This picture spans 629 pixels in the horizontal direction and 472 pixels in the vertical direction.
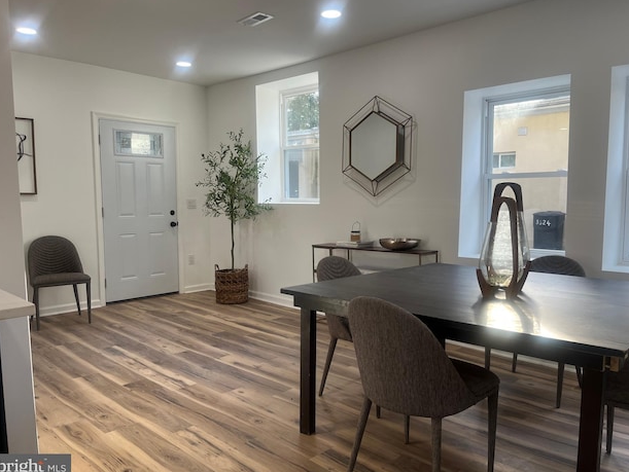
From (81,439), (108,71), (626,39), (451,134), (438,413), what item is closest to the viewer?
(438,413)

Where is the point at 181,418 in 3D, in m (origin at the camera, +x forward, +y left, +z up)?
(2.66, 0.72, -0.98)

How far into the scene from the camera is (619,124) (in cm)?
318

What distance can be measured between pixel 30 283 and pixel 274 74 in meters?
3.14

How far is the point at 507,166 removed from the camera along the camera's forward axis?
12.7ft

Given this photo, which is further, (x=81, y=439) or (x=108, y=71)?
(x=108, y=71)

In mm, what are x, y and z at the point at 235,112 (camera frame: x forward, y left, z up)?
(5769, 931, 1452)

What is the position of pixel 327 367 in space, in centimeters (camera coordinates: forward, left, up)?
(289, -8, -78)

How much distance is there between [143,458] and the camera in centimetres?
225

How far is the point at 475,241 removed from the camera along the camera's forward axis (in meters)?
3.98

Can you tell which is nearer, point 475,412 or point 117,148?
point 475,412

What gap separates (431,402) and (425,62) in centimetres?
304

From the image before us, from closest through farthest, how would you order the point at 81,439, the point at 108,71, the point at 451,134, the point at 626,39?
the point at 81,439 → the point at 626,39 → the point at 451,134 → the point at 108,71

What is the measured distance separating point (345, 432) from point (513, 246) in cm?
124

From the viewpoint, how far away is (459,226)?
3830 mm

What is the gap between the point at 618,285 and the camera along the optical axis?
2.37m

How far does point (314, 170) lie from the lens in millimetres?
5317

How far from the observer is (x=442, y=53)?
3.87 metres

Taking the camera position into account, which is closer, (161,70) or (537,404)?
(537,404)

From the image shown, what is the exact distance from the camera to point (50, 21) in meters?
3.80

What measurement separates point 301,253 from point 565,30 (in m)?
3.07

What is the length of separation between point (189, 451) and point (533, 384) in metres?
2.13

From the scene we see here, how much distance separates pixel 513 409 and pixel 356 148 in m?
2.61
